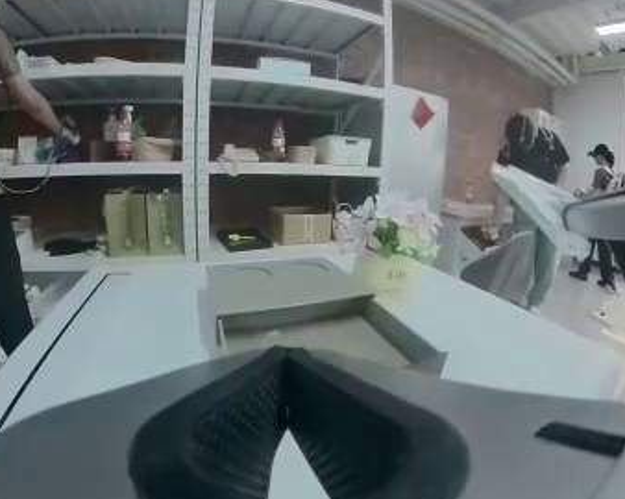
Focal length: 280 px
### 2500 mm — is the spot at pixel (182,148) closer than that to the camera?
yes

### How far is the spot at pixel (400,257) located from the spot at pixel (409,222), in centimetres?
approximately 6.8 cm

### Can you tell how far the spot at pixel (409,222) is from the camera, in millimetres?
approximately 483 mm

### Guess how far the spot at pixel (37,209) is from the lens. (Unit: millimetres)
approximately 1257 mm

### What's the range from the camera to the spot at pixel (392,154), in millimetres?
approximately 1523 mm

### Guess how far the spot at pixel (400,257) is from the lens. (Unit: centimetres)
approximately 51.1 cm

